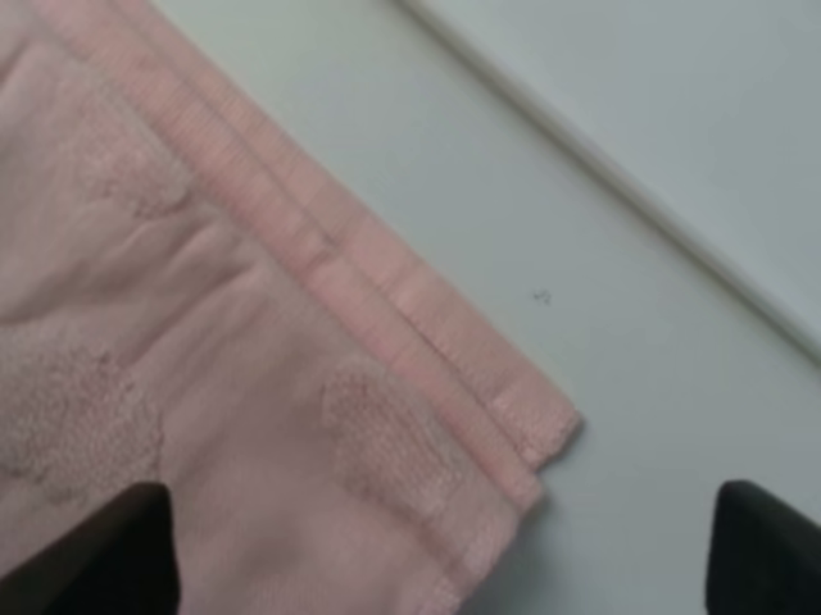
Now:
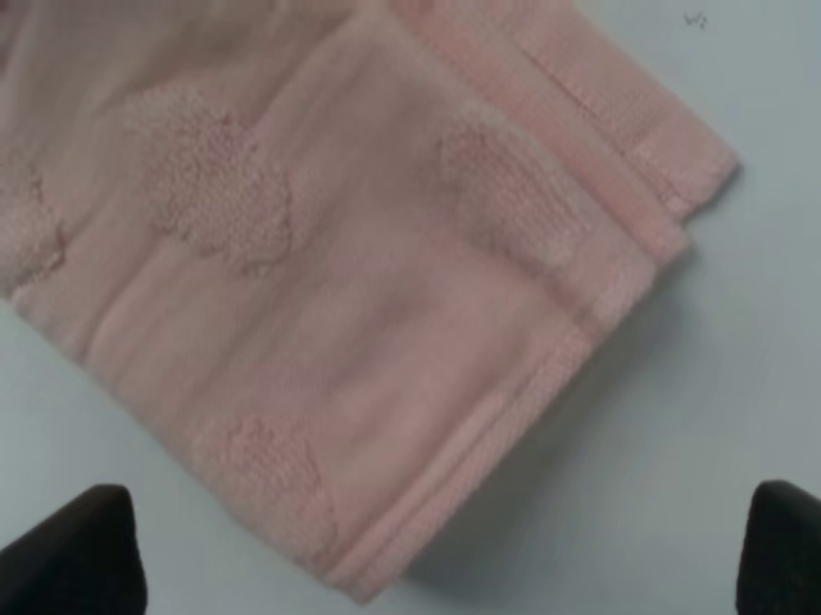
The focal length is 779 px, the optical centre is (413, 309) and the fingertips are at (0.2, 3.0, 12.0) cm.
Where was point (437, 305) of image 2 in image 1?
[308, 554]
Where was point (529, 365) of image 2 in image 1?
out of view
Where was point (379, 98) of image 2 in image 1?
[266, 345]
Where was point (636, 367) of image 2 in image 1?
out of view
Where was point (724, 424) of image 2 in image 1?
out of view
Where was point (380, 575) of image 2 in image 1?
out of view
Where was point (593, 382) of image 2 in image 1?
out of view
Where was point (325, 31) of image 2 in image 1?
[219, 281]
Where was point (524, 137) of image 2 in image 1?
[401, 389]
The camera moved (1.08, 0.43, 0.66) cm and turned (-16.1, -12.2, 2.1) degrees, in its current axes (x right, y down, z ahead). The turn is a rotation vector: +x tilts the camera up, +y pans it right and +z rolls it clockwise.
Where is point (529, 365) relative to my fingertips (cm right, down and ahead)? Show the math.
In image 1: out of view, so can't triangulate
Depth ≈ 16.7 cm
Right of the camera = (x - centre x) · depth / focal length = (529 - 413) · 16.7 / 779 = 2.5 cm
Down from the camera = (y - centre y) · depth / focal length = (365 - 309) · 16.7 / 779 = 1.2 cm
From the fingertips = (right, down, depth) - fingertips = (2.5, 1.2, 16.7) - (0.2, 3.0, 12.0) = (2.3, -1.8, 4.7) cm
If I closed now, would that point be between the fingertips? no
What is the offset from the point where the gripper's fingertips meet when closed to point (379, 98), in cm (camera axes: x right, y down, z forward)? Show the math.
In image 1: (266, 345)
Lens distortion: small
Without the rotation = (266, 345) rotated by (16.1, 12.2, -2.1) degrees = (430, 126)
Disparity in x = 430 - 379 = 51 px
Pixels from centre = 430 - 413 = 17 px
Depth = (focal length · move right - pixels from centre · move ahead) / disparity = (779 · 1.08 - 17 · 0.66) / 51 = (841.32 - 11.22) / 51 = 830.1 / 51 = 16.3 cm
Right of the camera = (x - centre x) · depth / focal length = (379 - 413) · 16.3 / 779 = -0.7 cm
Down from the camera = (y - centre y) · depth / focal length = (98 - 309) · 16.3 / 779 = -4.4 cm
From the fingertips = (right, down, depth) - fingertips = (-0.7, -4.4, 16.3) - (0.2, 3.0, 12.0) = (-0.9, -7.4, 4.3) cm
If I closed now, would that point be between the fingertips? no
